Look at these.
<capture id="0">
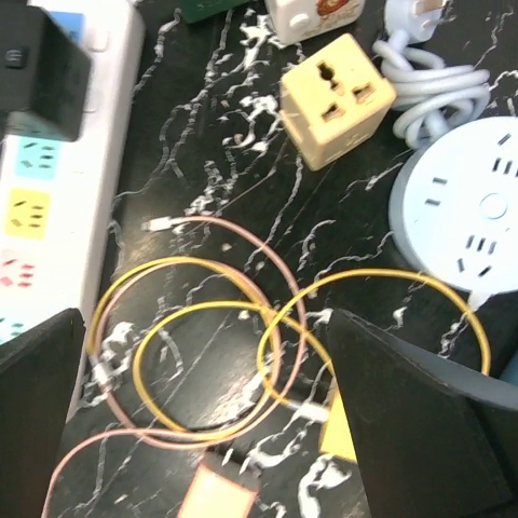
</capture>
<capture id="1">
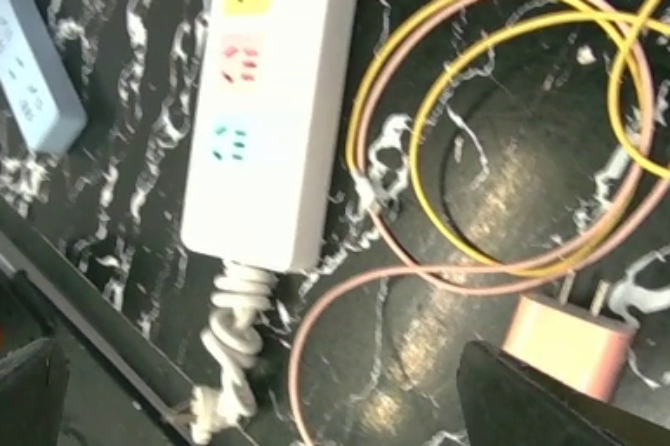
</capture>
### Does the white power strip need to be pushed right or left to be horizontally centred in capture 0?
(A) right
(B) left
A

